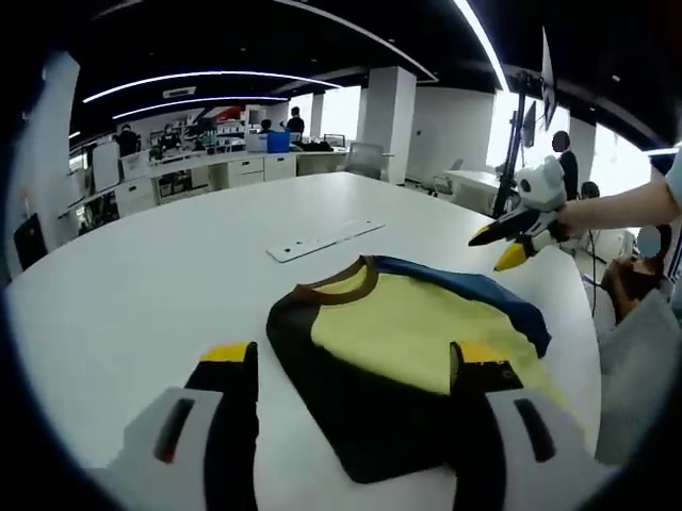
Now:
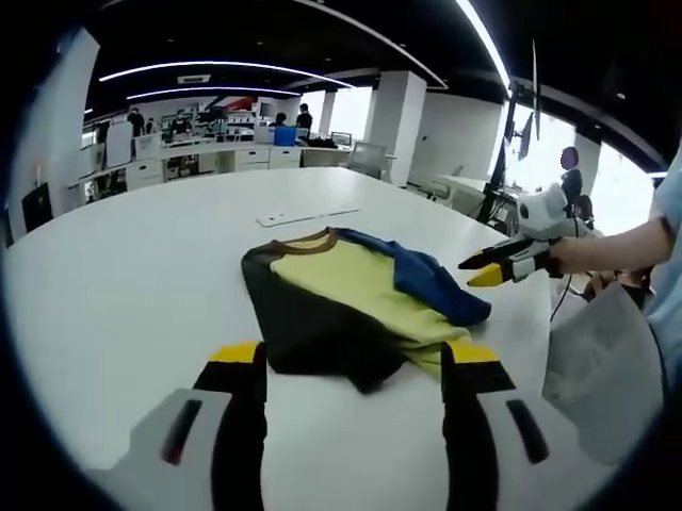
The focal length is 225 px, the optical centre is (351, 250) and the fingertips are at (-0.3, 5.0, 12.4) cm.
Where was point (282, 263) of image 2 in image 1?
[321, 322]
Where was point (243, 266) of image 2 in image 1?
[270, 336]
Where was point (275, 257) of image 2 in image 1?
[308, 311]
